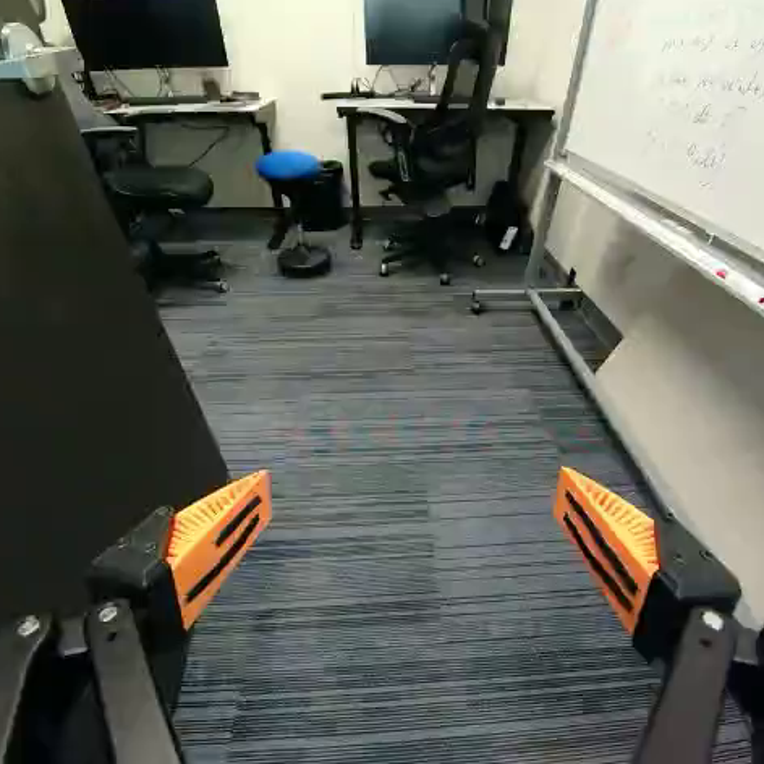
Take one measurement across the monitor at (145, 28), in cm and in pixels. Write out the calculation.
True size ≈ 80.3 cm
Opposite edges: (72, 29), (221, 27)
Apparent size = sqrt((221 - 72)^2 + (29 - 27)^2) = 149 px
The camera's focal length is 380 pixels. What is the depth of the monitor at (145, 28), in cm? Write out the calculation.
Depth = focal length * true size / apparent size = 380 * 80.3 / 149 = 204.8 cm
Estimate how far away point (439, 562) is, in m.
1.004
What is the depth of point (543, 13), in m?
2.199
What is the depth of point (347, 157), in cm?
266.0
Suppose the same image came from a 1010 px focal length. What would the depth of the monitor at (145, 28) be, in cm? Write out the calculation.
Depth = focal length * true size / apparent size = 1010 * 80.3 / 149 = 544.3 cm
